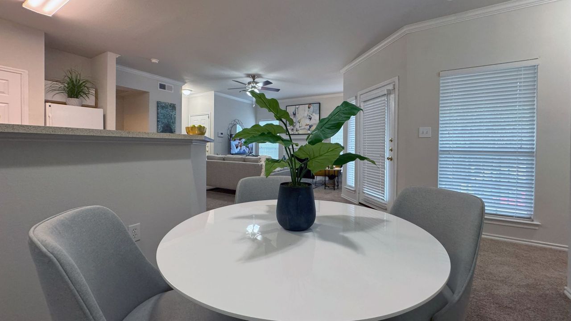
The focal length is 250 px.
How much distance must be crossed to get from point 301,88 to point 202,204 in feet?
17.0

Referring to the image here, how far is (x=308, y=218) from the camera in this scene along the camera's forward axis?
0.89 meters

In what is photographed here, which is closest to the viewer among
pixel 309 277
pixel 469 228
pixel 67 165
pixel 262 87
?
pixel 309 277

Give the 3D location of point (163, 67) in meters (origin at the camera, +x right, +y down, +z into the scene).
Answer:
(-2.43, -1.84, 4.96)

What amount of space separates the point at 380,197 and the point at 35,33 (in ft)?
17.5

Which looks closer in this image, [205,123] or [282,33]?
[282,33]

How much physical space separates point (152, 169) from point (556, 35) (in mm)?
3810

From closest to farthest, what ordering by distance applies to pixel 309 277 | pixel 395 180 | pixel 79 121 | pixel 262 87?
pixel 309 277
pixel 395 180
pixel 79 121
pixel 262 87

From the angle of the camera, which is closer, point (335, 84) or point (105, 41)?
point (105, 41)

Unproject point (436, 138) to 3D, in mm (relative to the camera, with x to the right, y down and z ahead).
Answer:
(1773, -253, 2932)

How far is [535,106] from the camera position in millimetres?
2525

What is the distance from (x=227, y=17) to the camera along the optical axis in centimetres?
303

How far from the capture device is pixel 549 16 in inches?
96.5

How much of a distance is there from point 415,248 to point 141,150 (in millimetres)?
1562

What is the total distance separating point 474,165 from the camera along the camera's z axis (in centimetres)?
279

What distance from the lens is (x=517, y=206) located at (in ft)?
8.60

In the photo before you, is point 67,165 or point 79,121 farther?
point 79,121

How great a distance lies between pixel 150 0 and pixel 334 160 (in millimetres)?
3055

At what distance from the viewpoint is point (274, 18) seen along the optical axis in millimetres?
3033

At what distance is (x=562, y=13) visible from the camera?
241 centimetres

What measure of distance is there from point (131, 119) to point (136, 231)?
5465 millimetres

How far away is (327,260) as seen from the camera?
0.66 meters

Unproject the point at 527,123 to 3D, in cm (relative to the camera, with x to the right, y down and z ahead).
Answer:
(247, -38, 256)
